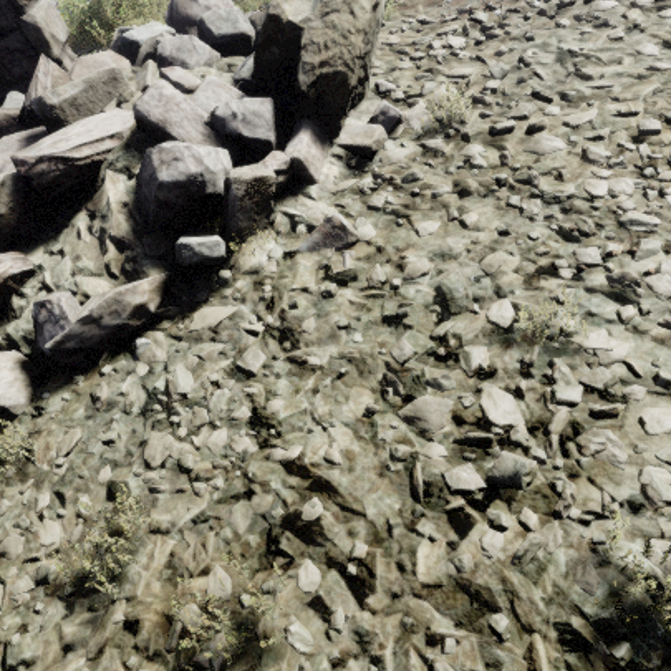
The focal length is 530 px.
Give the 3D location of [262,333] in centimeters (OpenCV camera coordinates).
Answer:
(-44, 0, 313)

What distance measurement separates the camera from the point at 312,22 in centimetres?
367

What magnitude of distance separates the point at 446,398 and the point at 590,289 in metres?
0.98

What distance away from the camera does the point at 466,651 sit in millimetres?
1939

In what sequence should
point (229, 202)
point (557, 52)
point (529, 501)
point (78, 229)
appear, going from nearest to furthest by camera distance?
1. point (529, 501)
2. point (229, 202)
3. point (78, 229)
4. point (557, 52)

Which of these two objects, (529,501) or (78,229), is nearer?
(529,501)

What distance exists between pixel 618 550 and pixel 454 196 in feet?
7.47

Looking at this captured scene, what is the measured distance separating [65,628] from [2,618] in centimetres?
37

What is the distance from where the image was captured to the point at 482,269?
309cm

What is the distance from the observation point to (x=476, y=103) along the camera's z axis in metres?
4.11

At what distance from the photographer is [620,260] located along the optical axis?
9.63 ft

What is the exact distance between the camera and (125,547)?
2453 mm

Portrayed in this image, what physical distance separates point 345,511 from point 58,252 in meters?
2.71

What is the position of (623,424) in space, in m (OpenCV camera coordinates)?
(1.23, 0.40, 2.37)

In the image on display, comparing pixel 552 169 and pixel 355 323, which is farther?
pixel 552 169

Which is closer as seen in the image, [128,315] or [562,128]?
[128,315]

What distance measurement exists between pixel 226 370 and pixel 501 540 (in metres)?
1.69

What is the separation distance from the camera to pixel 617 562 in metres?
2.04

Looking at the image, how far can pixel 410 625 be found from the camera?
2020 mm

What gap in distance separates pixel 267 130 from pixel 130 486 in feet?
8.12

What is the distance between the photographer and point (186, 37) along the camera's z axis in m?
4.60

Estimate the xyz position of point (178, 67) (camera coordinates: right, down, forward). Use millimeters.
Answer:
(-1296, -2159, 4385)

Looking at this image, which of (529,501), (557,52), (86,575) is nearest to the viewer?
(529,501)
